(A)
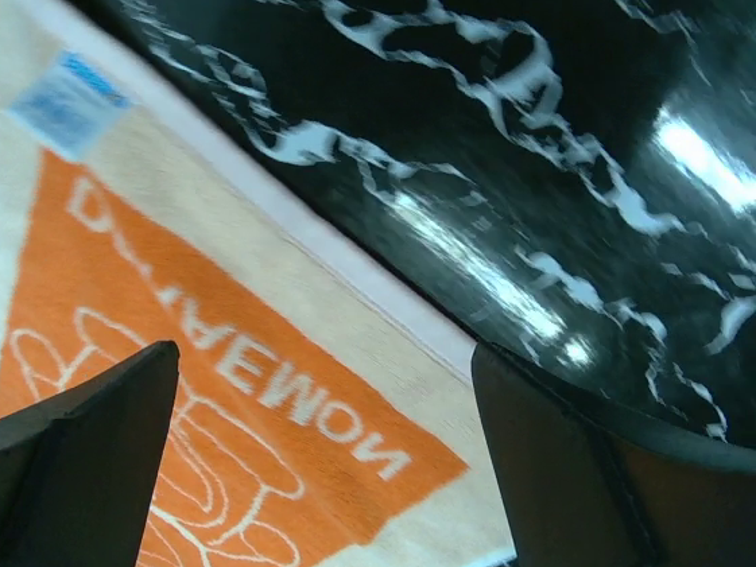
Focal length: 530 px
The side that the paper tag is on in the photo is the left.
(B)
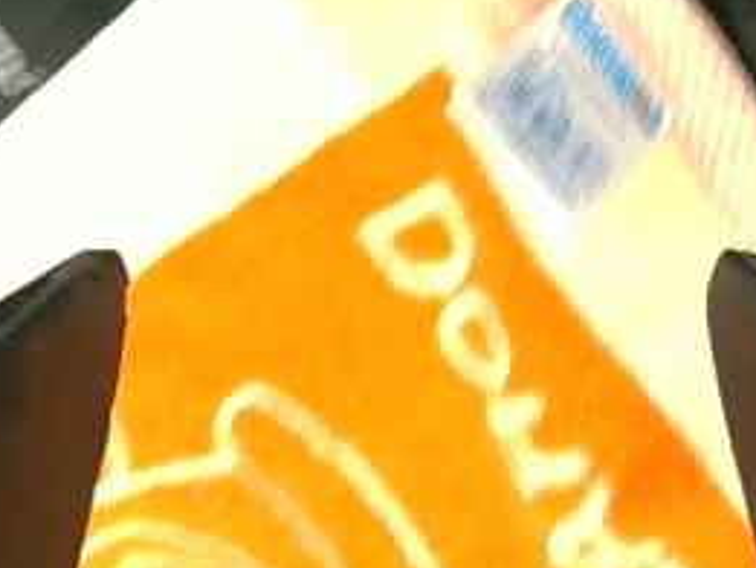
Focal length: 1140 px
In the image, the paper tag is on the right.
